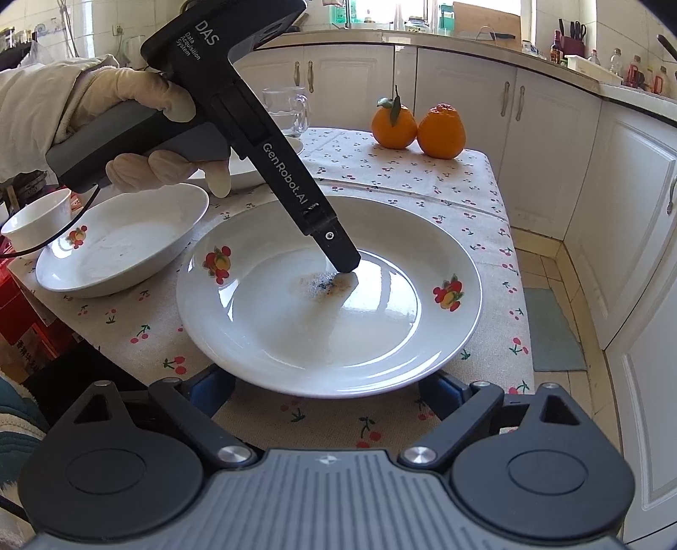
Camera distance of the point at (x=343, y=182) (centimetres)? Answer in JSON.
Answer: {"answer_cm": 35.8}
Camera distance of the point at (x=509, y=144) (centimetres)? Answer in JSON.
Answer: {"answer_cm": 97.3}
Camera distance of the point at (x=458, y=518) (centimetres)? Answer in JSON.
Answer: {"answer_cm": 3.9}
